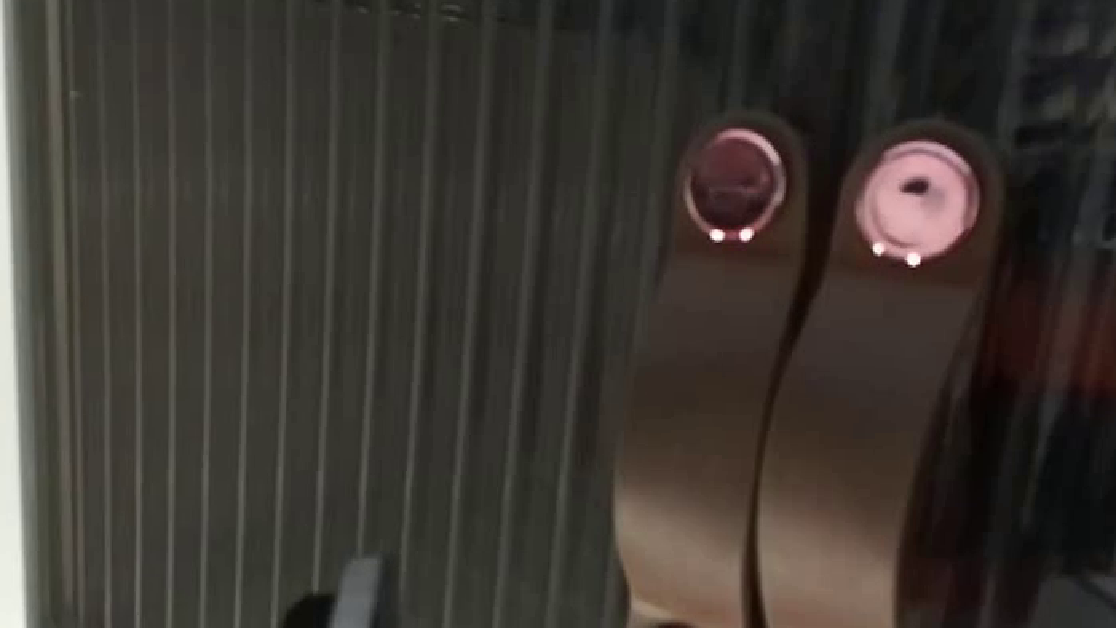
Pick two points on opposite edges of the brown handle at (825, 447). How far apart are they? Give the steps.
Physical size ≈ 2.1 cm
Opposite edges: (767, 436), (926, 466)
Size in the image = √((926 - 767)² + (466 - 436)²) = 162 px
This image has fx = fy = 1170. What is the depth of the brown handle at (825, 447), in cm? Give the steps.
Depth = focal length × physical size / size in the image = 1170 × 2.1 / 162 = 15.2 cm
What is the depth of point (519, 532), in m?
0.212
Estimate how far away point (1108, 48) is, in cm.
15.2
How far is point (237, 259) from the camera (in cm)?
24.2
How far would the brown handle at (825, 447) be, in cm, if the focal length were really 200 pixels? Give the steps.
Depth = focal length × physical size / size in the image = 200 × 2.1 / 162 = 2.6 cm
